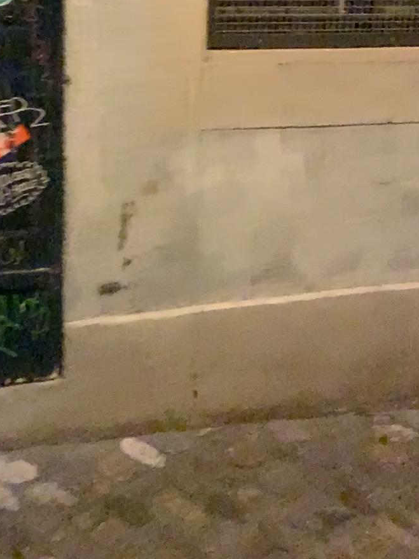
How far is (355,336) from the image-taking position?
8.79 ft

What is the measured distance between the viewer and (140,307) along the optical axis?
2425mm

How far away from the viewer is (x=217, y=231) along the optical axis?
245 cm

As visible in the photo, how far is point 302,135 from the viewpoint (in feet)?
8.11

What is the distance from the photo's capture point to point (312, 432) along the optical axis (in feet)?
8.44

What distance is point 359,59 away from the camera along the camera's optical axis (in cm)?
248

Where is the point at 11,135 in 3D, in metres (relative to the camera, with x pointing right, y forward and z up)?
(-0.43, 2.18, 0.31)

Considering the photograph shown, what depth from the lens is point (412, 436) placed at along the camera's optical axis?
2.62 m

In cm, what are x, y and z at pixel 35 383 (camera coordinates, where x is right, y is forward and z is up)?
(-41, 237, -24)

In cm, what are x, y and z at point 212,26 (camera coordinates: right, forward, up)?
(1, 238, 60)

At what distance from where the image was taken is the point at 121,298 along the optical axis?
240 centimetres

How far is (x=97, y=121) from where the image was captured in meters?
2.25
